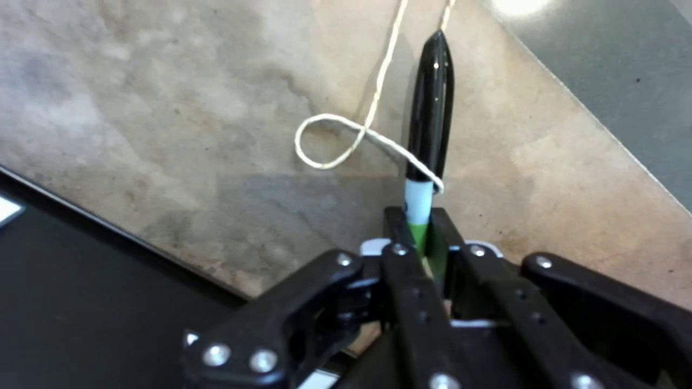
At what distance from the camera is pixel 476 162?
18.1 centimetres

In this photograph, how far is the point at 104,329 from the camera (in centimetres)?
13.4

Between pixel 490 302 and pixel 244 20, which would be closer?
pixel 490 302

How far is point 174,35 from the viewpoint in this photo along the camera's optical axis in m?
0.151

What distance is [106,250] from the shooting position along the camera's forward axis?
164mm

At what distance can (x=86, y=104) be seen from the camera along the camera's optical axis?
0.158 metres

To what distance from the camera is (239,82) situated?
160mm

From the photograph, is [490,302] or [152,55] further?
[152,55]

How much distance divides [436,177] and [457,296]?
47mm

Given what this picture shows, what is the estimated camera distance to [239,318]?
0.094 m

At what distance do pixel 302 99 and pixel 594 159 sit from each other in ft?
0.449

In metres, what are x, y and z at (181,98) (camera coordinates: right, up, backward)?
(-0.067, 0.039, -0.160)

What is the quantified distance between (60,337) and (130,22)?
0.112 metres

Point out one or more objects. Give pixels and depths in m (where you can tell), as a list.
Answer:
- thin cream string (386, 60)
- marker (430, 108): 0.148 m

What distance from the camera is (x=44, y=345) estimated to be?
0.385ft

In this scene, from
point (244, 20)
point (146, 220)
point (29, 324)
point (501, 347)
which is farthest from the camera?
point (146, 220)

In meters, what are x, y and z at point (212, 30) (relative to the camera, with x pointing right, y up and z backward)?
(-0.051, 0.063, -0.151)

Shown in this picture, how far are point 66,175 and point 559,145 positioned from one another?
0.708 ft
